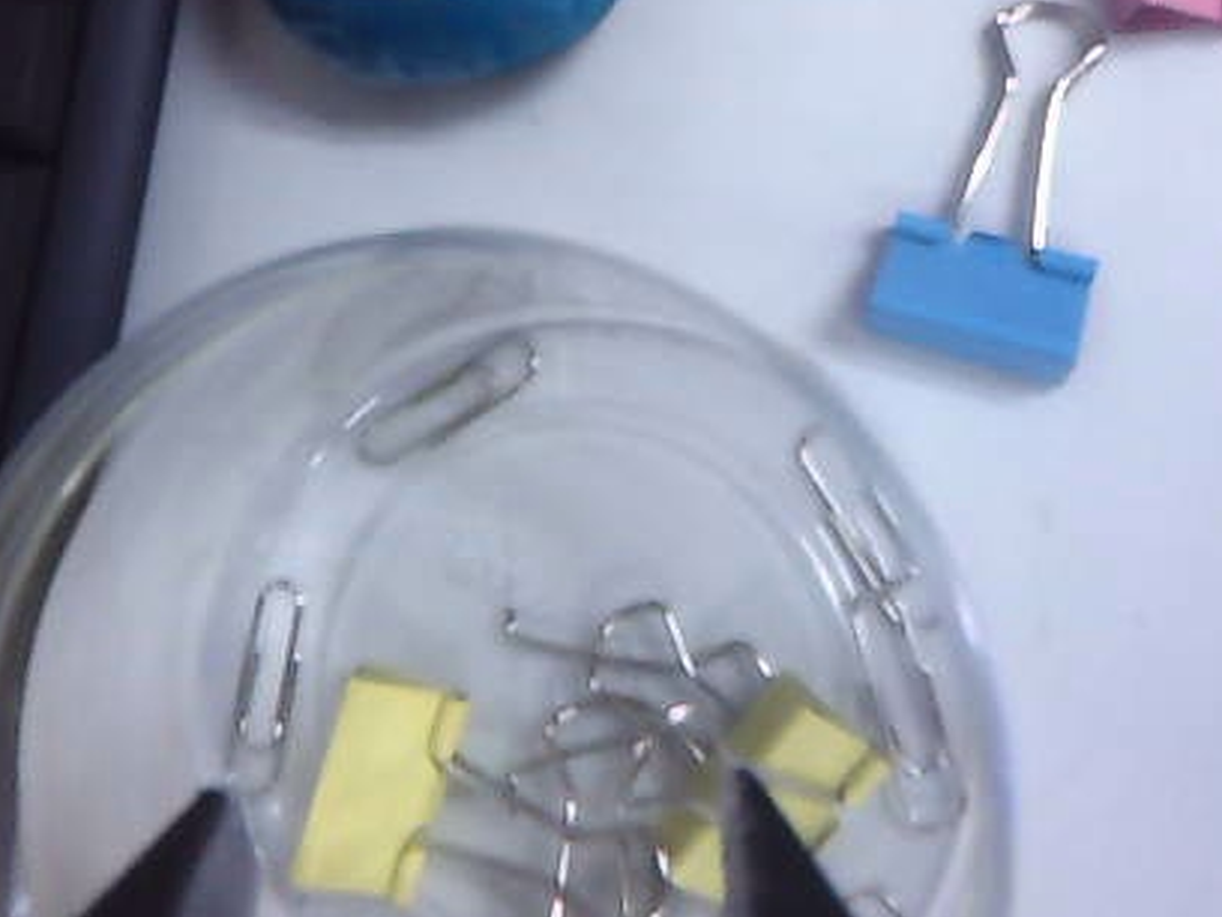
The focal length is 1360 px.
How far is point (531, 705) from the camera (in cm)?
17.7
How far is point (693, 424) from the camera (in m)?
0.18
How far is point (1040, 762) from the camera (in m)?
0.17
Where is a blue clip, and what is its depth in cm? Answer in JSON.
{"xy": [980, 298], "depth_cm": 16.8}
